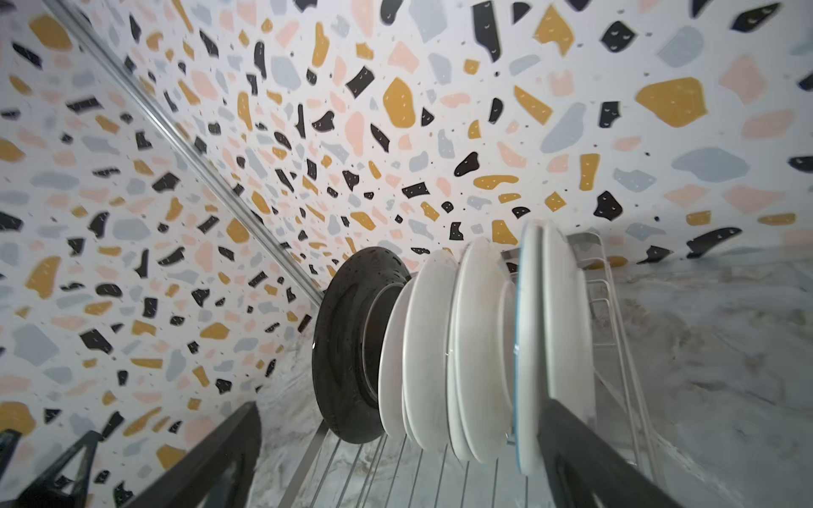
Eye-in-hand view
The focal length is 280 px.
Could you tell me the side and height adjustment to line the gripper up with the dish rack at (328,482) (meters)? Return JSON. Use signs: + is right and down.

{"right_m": -0.105, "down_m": 0.370}

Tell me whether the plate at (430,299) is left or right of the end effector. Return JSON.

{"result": "right"}

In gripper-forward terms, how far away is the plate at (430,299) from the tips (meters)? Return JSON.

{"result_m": 0.154}

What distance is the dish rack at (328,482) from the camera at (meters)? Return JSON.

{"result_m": 0.409}

